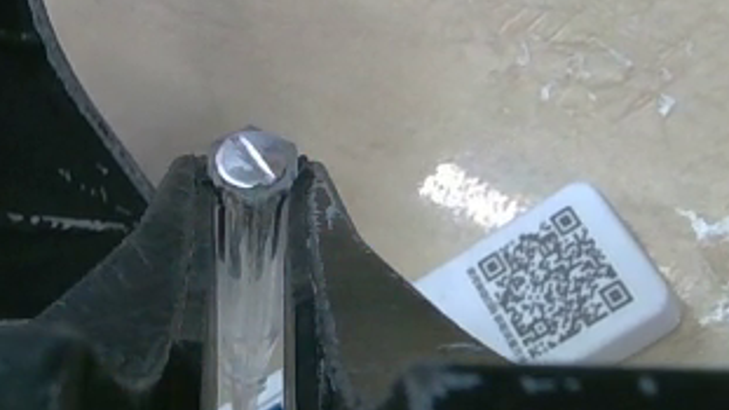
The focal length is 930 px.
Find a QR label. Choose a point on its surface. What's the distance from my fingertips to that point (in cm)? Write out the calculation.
Where the fingertips would meet: at (253, 181), depth ≈ 14.9 cm
QR label: at (549, 284), depth ≈ 21.6 cm
Ahead = object depth - fingertip depth = 21.6 - 14.9 = 6.7 cm
Right of the fingertips ≈ 6.9 cm
Down from the fingertips ≈ 3.3 cm
Distance = √(ahead² + right² + down²) = √(6.7² + 6.9² + 3.3²) = 10.2 cm
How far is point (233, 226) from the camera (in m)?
0.132
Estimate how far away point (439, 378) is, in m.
0.040
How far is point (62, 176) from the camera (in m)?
0.205
